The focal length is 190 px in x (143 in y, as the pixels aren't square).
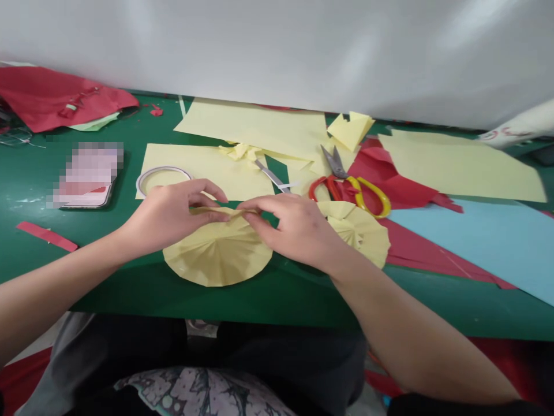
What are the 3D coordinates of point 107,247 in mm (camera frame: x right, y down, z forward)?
(-124, 41, 109)

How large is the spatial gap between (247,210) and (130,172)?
0.674ft

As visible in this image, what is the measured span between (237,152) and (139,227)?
0.828ft

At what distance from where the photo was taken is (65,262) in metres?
0.10

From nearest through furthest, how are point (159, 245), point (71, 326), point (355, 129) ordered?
point (159, 245), point (71, 326), point (355, 129)

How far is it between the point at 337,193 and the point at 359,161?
12.7 cm

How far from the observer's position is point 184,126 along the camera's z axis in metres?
0.30

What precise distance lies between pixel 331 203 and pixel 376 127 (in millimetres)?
322

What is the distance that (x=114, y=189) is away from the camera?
0.21m

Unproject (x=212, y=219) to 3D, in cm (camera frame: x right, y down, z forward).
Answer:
(-6.2, 1.5, 17.9)

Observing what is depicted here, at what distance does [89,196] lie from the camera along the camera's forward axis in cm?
18.5

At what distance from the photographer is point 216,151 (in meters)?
0.31

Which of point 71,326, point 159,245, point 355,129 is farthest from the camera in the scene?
point 355,129

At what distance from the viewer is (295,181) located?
0.34 metres

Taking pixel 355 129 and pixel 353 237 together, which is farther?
pixel 355 129

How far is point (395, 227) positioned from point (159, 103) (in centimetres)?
52.6

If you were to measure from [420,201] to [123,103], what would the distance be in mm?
568

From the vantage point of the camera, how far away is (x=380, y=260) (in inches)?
11.40

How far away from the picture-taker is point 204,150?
1.009 ft

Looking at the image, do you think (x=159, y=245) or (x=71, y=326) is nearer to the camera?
(x=159, y=245)

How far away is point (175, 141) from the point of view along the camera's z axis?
0.968ft

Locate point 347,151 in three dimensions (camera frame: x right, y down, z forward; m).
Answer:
(0.126, -0.145, 0.428)

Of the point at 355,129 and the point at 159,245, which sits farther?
the point at 355,129
